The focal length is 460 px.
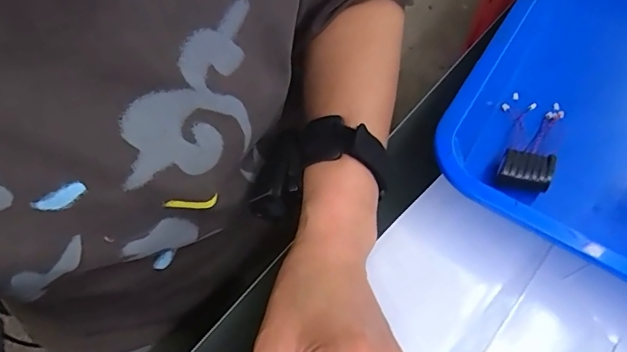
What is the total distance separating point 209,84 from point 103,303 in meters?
0.274

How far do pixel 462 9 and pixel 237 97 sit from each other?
1.437 m

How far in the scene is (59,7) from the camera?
185mm

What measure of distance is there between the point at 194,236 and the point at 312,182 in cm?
10.6

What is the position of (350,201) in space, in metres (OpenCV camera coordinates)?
(0.022, 0.015, 0.275)

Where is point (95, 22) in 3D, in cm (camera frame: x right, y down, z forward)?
(-9.3, -6.5, 19.5)

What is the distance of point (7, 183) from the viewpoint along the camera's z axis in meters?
0.223

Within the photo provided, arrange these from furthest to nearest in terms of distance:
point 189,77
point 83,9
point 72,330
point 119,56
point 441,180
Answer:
point 72,330 → point 441,180 → point 189,77 → point 119,56 → point 83,9

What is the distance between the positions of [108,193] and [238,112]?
8.4 cm

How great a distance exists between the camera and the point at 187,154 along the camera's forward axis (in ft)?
0.860

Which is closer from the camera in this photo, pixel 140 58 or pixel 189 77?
pixel 140 58

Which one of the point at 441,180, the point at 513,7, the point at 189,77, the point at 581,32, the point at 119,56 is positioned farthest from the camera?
the point at 581,32

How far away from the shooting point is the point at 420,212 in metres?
0.321

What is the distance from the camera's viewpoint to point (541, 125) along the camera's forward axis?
0.359 metres

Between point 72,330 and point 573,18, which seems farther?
point 573,18

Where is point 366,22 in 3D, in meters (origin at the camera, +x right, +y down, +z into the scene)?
(0.039, -0.113, 0.339)

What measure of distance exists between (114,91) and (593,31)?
1.468 feet

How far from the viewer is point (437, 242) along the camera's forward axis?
312 millimetres

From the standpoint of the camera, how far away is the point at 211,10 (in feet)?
0.768

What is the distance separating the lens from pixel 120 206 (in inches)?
10.17

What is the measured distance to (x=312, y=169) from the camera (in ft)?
0.957

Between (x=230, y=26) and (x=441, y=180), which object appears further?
(x=441, y=180)

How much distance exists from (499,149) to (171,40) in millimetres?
255
